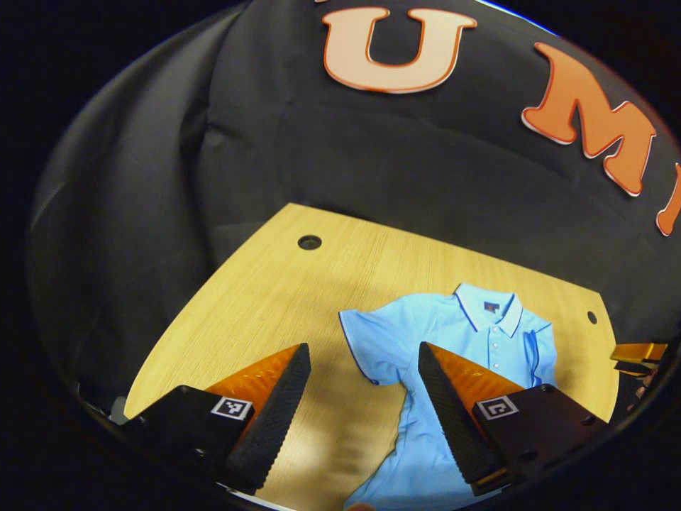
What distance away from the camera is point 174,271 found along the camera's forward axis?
1.818ft

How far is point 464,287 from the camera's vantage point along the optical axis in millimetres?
427

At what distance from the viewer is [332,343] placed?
13.36 inches

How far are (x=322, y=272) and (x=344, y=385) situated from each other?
256mm

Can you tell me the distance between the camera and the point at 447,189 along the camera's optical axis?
0.41m

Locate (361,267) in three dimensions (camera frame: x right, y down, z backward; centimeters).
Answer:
(4.4, 3.0, -47.7)

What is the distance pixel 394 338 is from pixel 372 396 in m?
0.12

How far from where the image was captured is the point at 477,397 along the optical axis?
6.9cm

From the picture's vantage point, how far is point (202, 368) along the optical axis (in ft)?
0.90

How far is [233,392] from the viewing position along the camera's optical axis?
83 mm

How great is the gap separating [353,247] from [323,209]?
6.79 inches

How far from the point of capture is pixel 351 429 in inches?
8.86

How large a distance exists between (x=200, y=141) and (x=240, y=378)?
655 mm

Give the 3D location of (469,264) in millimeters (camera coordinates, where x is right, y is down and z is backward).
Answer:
(320, 24, -497)

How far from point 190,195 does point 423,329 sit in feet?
2.27

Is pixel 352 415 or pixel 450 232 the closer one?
pixel 352 415

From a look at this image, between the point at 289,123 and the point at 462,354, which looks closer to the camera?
the point at 462,354

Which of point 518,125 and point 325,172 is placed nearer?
point 518,125

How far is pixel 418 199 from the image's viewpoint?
18.00 inches

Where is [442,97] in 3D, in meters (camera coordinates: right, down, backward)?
(0.165, -0.315, -0.272)

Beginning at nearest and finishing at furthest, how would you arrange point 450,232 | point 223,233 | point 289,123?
point 289,123 → point 450,232 → point 223,233

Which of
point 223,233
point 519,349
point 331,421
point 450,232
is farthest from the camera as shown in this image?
point 223,233

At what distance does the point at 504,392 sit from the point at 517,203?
1.476 feet
